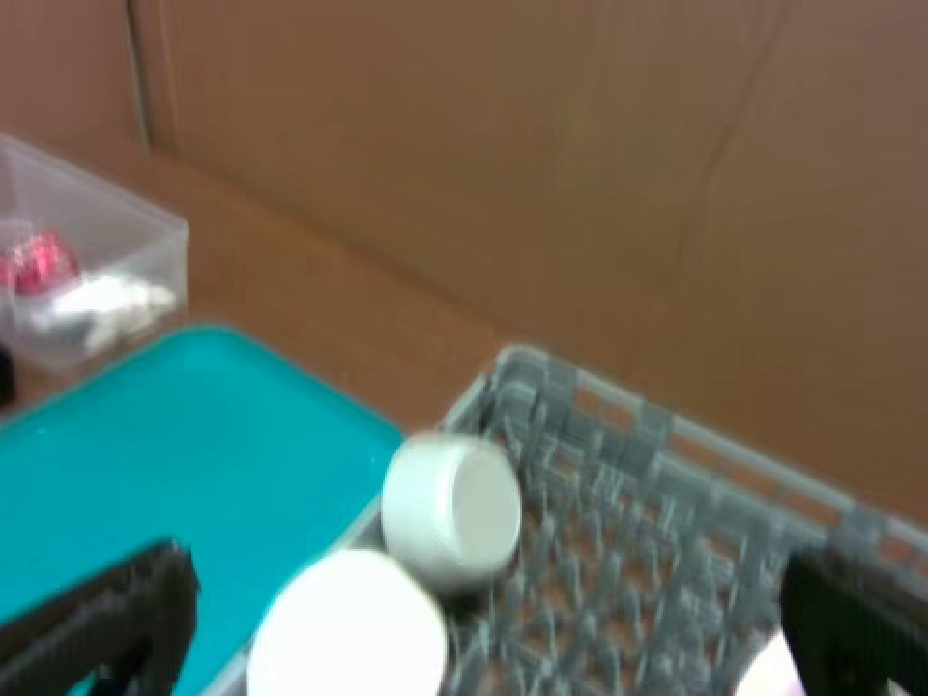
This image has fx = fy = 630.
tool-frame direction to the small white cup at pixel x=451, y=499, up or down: down
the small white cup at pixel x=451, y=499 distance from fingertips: 33.0 cm
